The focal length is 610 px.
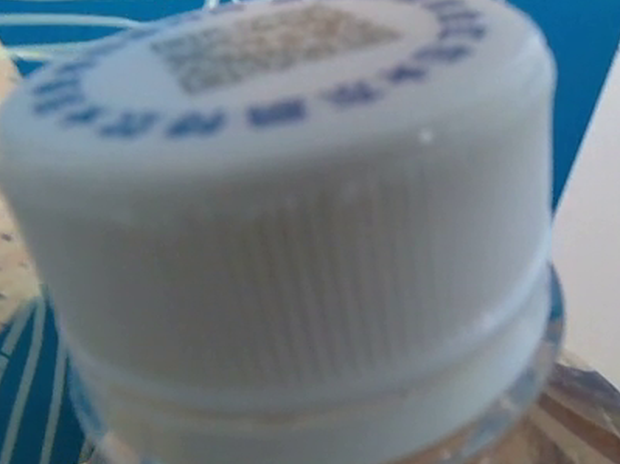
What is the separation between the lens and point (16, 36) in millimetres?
181

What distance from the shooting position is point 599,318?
332 millimetres

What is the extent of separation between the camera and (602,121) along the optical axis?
27.6cm

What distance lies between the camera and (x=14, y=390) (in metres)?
0.221

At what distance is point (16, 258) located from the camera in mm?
204

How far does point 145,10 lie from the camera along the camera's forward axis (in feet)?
0.625

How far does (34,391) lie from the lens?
22.5 centimetres

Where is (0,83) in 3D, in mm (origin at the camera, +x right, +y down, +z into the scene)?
(-89, -43, 184)

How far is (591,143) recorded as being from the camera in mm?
278

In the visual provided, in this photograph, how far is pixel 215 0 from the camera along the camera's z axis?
0.643 ft
